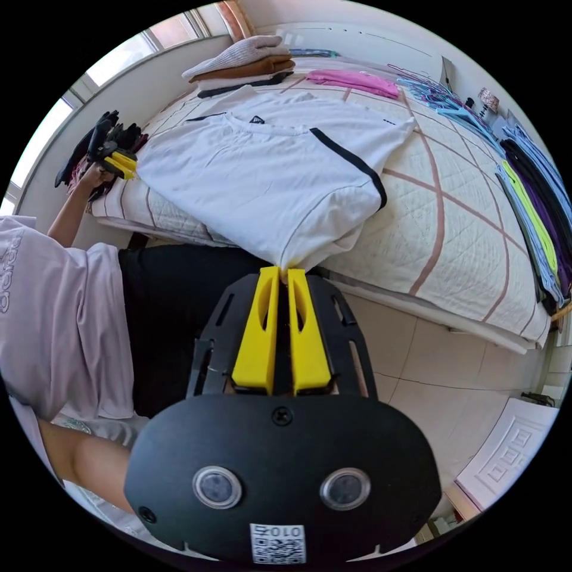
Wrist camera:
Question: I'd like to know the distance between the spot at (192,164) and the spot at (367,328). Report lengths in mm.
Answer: around 832 millimeters

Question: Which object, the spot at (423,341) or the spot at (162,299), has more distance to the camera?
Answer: the spot at (423,341)

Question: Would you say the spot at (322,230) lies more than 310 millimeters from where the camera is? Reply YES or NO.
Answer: NO

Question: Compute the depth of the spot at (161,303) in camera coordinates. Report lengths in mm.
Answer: around 227 millimeters

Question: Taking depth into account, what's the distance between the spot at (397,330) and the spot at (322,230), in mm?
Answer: around 754 millimeters

